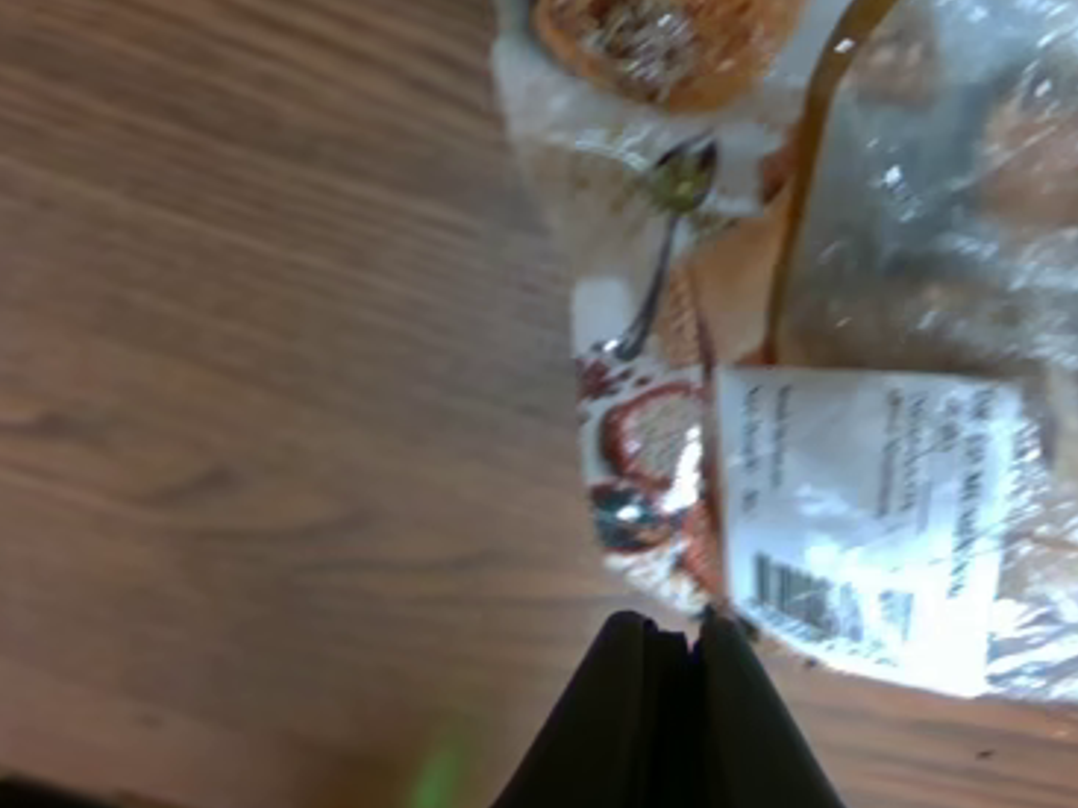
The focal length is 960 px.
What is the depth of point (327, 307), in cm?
17.5
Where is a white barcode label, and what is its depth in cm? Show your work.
Pixel: (867, 456)
Edge pixels: (727, 511), (995, 541)
Size in pixels = sqrt((995 - 727)^2 + (541 - 511)^2) = 270 px
True size ≈ 3.4 cm
Distance from the camera = focal length * true size / size in pixels = 960 * 3.4 / 270 = 12.1 cm
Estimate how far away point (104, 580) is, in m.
0.244
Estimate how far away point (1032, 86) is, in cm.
10.3
